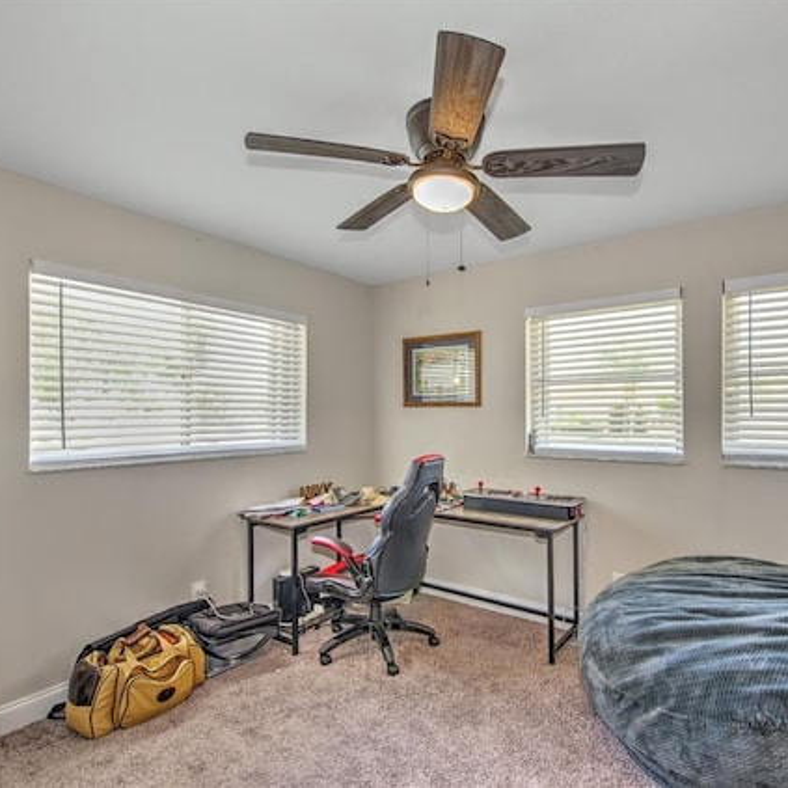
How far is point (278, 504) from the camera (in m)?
3.29
